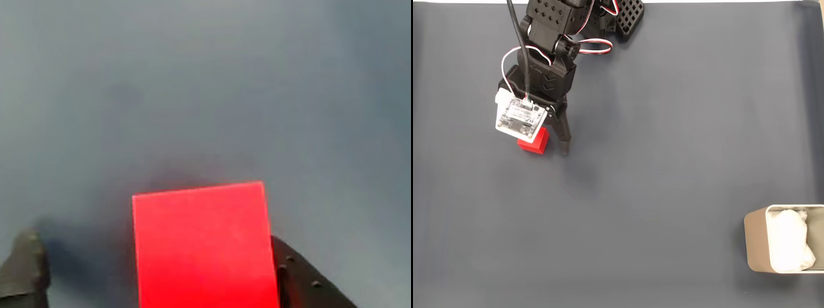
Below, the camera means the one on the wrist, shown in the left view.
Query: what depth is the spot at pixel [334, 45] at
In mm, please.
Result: 152 mm
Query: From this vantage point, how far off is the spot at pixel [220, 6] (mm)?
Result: 145 mm
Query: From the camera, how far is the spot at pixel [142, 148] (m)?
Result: 0.135 m
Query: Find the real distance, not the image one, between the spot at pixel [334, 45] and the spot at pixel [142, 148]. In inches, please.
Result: 3.4 in
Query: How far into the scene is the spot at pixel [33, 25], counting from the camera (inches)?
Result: 5.2 in
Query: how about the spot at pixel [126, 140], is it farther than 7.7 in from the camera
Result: No
